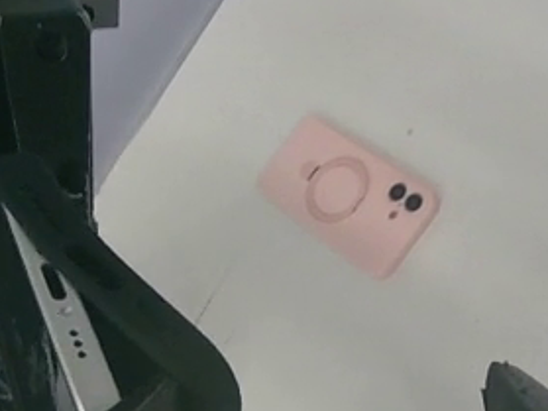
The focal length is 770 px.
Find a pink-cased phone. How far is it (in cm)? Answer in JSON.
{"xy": [344, 191], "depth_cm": 61.2}
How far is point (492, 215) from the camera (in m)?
0.549
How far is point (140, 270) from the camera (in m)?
0.709
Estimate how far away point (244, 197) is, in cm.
67.1
